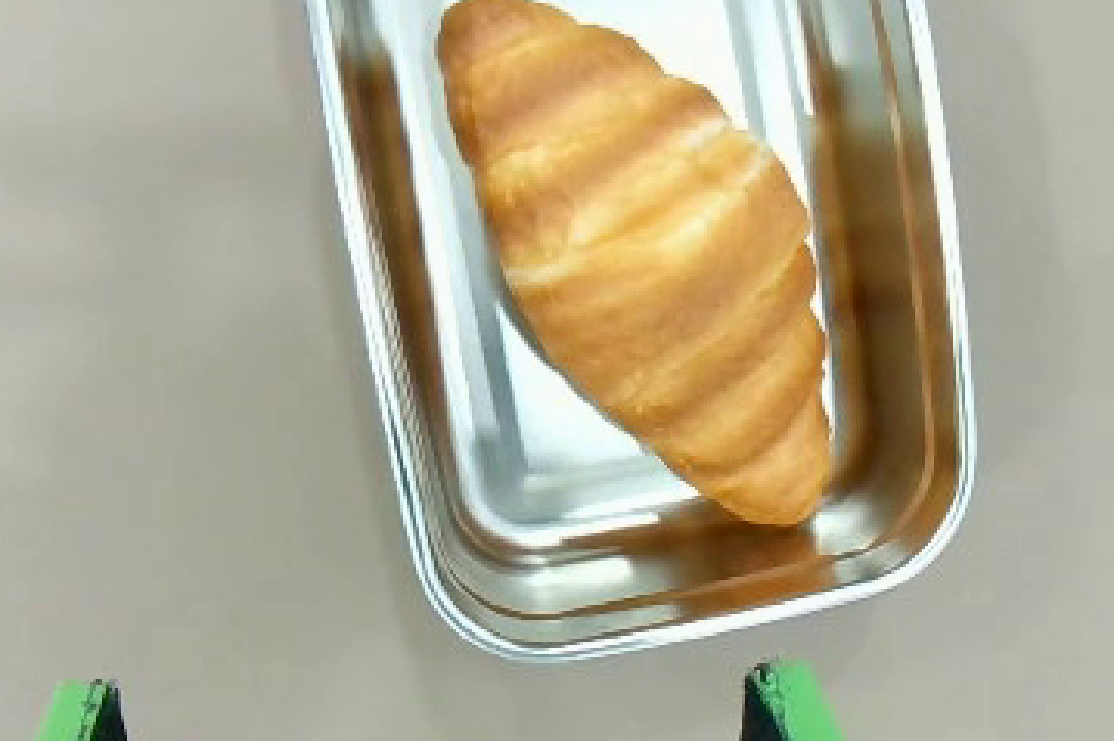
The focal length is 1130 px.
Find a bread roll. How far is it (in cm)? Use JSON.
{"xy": [646, 224], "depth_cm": 25.0}
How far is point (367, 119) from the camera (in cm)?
26.8
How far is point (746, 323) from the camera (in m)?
0.26
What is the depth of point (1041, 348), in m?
0.29
